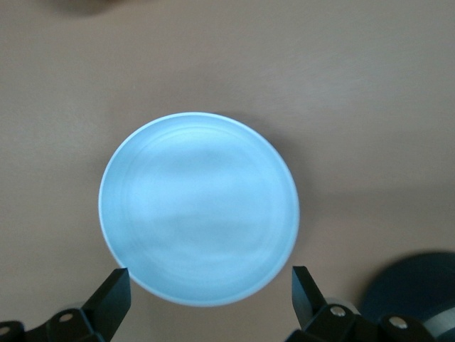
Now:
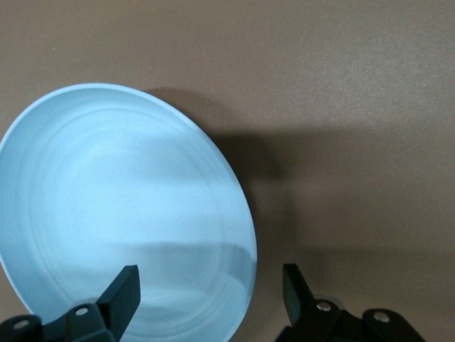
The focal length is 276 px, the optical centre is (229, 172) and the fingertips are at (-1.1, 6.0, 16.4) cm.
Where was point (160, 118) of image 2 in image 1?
[225, 131]
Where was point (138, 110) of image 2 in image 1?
[211, 126]
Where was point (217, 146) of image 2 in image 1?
[270, 143]
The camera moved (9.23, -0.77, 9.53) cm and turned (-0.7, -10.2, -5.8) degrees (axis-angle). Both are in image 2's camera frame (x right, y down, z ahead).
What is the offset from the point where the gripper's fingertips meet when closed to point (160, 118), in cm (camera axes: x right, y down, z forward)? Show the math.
Same point in image 1: (225, 131)
Lens distortion: small
With the camera's turn undone = (225, 131) rotated by (0.7, 10.2, 5.8) degrees = (279, 129)
Parallax in x = 279 - 160 = 119 px
Pixels from centre = 279 - 229 = 50 px
Depth = (focal length × move right - pixels from centre × move ahead) / parallax = (276 × 9.23 - 50 × 9.53) / 119 = (2547.48 - 476.5) / 119 = 2070.98 / 119 = 17.4 cm
Right of the camera = (x - centre x) × depth / focal length = (160 - 229) × 17.4 / 276 = -4.3 cm
Down from the camera = (y - centre y) × depth / focal length = (118 - 172) × 17.4 / 276 = -3.4 cm
Offset = (right, down, depth) - fingertips = (-4.3, -3.4, 17.4) - (-1.1, 6.0, 16.4) = (-3.2, -9.4, 1.0) cm
Would closing now pinch that exact spot? no
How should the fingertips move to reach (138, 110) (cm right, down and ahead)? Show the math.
Same point in image 1: (211, 126)
Lens distortion: small
With the camera's turn undone = (211, 126) rotated by (0.7, 10.2, 5.8) degrees = (265, 123)
Parallax in x = 265 - 138 = 127 px
Pixels from centre = 265 - 229 = 36 px
Depth = (focal length × move right - pixels from centre × move ahead) / parallax = (276 × 9.23 - 36 × 9.53) / 127 = (2547.48 - 343.08) / 127 = 2204.4 / 127 = 17.4 cm
Right of the camera = (x - centre x) × depth / focal length = (138 - 229) × 17.4 / 276 = -5.7 cm
Down from the camera = (y - centre y) × depth / focal length = (110 - 172) × 17.4 / 276 = -3.9 cm
Offset = (right, down, depth) - fingertips = (-5.7, -3.9, 17.4) - (-1.1, 6.0, 16.4) = (-4.6, -9.9, 1.0) cm
Would closing now pinch that exact spot? no
